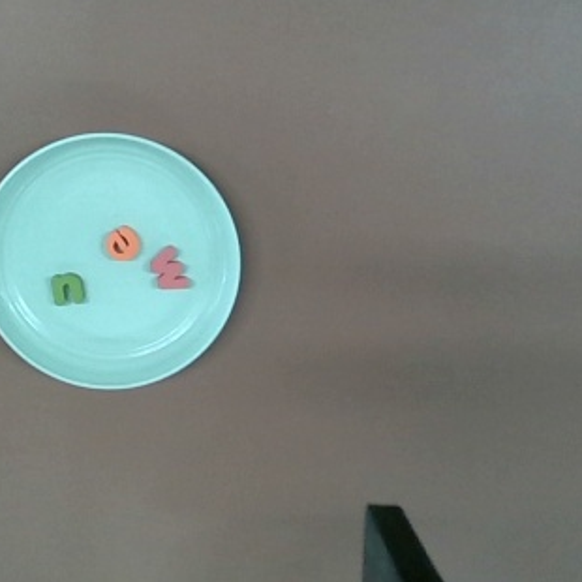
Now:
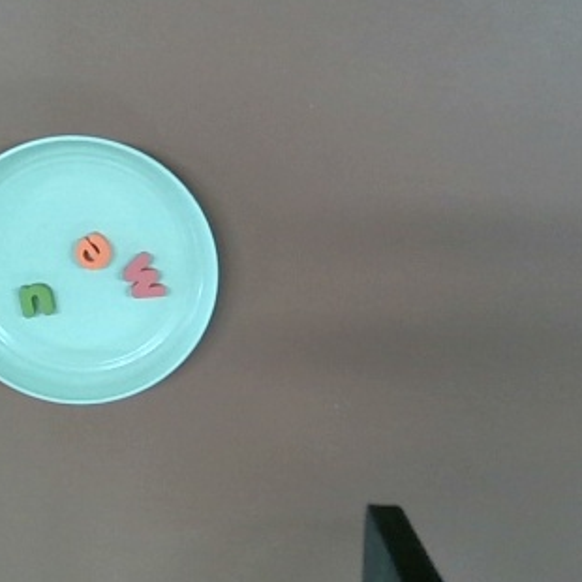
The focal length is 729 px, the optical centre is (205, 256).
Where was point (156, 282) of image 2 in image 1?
[181, 275]
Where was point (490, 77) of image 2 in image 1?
[500, 88]
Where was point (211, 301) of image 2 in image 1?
[232, 294]
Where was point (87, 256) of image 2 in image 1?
[116, 248]
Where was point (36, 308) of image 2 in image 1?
[67, 297]
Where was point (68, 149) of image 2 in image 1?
[103, 146]
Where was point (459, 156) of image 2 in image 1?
[469, 161]
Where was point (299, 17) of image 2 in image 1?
[321, 28]
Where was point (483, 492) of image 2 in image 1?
[489, 487]
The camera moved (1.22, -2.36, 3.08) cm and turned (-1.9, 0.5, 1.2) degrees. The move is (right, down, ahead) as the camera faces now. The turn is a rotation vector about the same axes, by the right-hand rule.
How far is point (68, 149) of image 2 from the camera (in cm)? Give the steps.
In image 1: (103, 146)
Lens distortion: small
Without the rotation = (103, 146) rotated by (1.9, -0.5, -1.2) degrees = (93, 123)
Shift in y = 123 - 149 = -26 px
Pixels from centre = 123 - 256 = -133 px
Depth = (focal length * move down - pixels from centre * move ahead) / shift = (729 * (-2.36) - (-133) * 3.08) / (-26) = (-1720.44 - (-409.64)) / (-26) = -1310.8 / (-26) = 50.4 cm
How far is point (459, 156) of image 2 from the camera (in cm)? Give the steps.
In image 1: (469, 161)
Lens distortion: small
Without the rotation = (469, 161) rotated by (1.9, -0.5, -1.2) degrees = (461, 131)
Shift in y = 131 - 156 = -25 px
Pixels from centre = 131 - 256 = -125 px
Depth = (focal length * move down - pixels from centre * move ahead) / shift = (729 * (-2.36) - (-125) * 3.08) / (-25) = (-1720.44 - (-385)) / (-25) = -1335.44 / (-25) = 53.4 cm
